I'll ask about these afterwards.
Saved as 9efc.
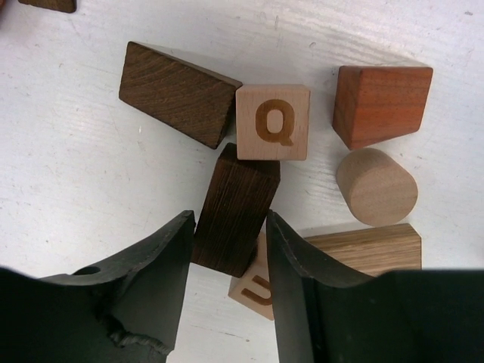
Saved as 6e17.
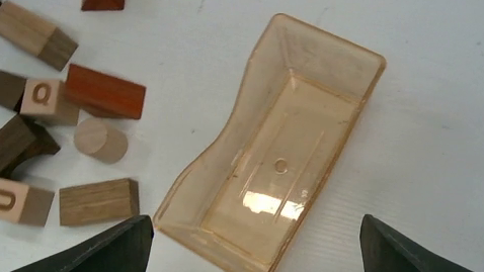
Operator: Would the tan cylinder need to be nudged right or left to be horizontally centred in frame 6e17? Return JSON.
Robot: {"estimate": "right"}
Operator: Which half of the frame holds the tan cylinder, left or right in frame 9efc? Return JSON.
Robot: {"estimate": "right"}
